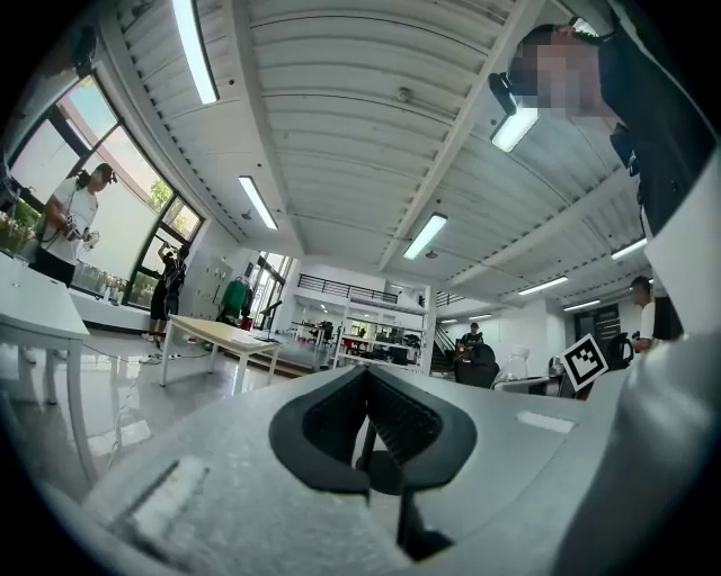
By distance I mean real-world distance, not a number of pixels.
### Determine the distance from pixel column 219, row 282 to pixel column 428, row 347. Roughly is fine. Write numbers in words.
Fifteen feet

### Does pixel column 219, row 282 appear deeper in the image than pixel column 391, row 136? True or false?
True

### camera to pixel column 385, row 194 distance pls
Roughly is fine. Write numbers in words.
Seven feet

